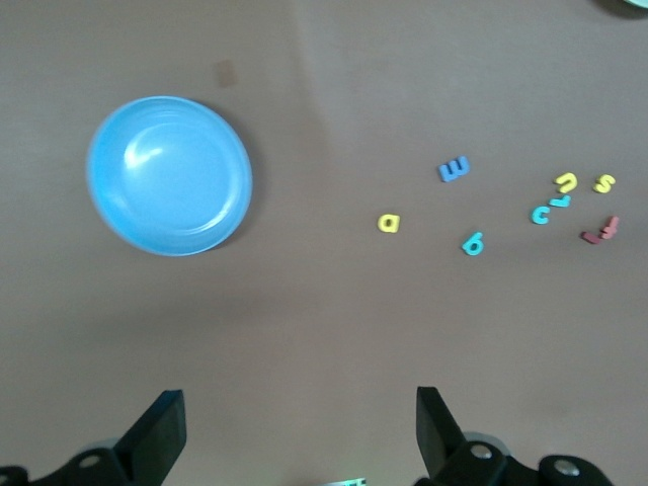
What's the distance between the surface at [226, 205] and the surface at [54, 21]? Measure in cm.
28.9 centimetres
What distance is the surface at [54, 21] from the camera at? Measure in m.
0.461 metres
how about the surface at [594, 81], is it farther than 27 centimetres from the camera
yes
